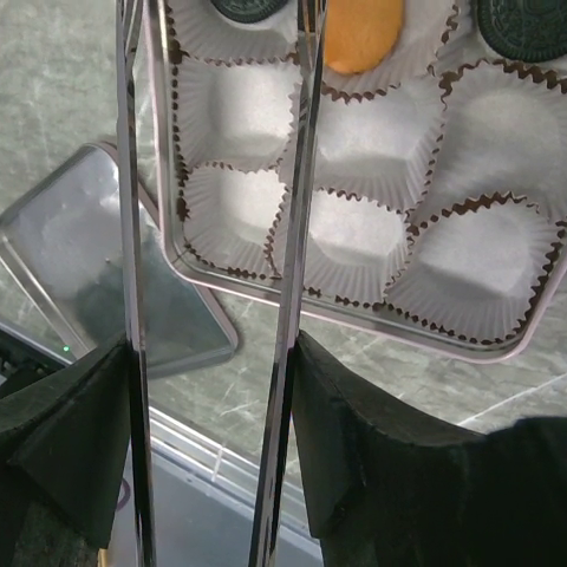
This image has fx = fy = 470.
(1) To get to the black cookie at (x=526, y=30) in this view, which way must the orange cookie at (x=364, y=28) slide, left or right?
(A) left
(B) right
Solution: (B) right
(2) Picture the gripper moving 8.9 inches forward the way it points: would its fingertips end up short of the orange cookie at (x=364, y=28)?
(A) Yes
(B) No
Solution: (B) No
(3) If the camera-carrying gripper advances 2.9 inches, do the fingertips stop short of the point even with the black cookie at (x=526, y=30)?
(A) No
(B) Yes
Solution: (B) Yes
